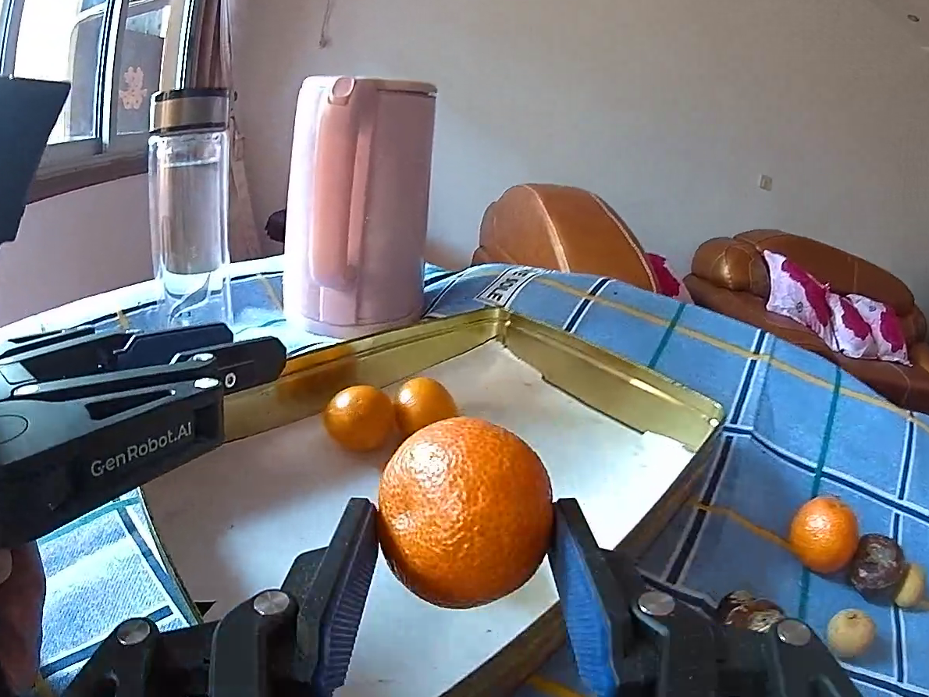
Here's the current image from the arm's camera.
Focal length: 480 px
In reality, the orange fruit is 0.041 m wide.
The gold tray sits 0.318 m from the camera.
